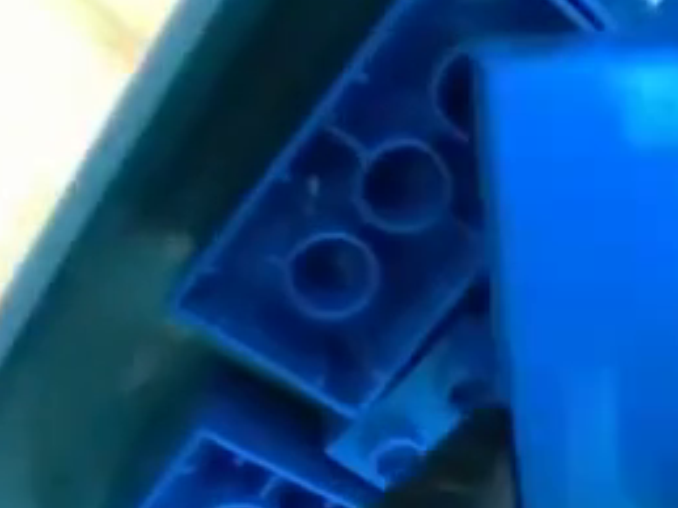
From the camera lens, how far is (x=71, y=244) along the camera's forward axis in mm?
145

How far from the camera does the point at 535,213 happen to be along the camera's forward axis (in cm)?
8.6

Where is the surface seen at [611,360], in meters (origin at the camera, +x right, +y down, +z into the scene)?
(0.029, 0.011, 0.087)

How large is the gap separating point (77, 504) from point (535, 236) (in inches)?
4.36

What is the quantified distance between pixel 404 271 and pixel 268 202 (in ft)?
0.066

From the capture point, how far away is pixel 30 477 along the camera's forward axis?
0.160 meters

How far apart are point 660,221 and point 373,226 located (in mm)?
42

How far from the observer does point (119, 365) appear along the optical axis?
152 millimetres

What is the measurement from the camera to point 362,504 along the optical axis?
0.128 metres

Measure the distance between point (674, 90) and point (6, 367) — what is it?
0.118 metres

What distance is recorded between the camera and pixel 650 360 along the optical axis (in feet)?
0.282

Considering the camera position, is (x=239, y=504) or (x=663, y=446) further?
(x=239, y=504)

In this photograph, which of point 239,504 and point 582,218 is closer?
point 582,218

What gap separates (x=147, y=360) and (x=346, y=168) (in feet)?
0.187

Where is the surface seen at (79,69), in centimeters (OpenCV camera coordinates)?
(-3.6, -2.6, 13.4)

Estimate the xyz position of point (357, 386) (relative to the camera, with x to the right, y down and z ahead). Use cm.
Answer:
(0.3, 1.8, 11.9)

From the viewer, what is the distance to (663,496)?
0.087 m

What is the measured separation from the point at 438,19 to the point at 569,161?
0.035 metres

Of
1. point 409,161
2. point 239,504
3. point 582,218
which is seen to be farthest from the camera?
point 239,504

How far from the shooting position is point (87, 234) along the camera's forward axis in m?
0.145

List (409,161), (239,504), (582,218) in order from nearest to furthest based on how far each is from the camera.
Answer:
1. (582,218)
2. (409,161)
3. (239,504)

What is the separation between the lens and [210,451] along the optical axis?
0.140 meters
